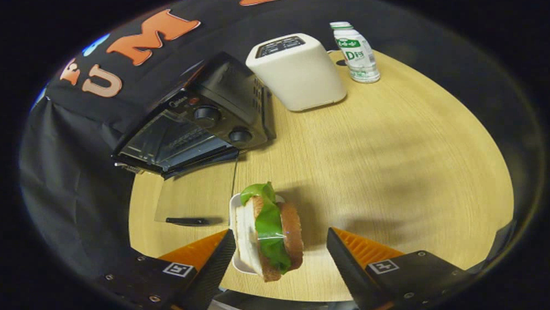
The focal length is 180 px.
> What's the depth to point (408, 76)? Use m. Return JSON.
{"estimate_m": 0.266}
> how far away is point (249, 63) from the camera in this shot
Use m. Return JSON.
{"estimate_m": 0.241}
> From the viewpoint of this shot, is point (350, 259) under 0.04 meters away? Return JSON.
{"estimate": false}
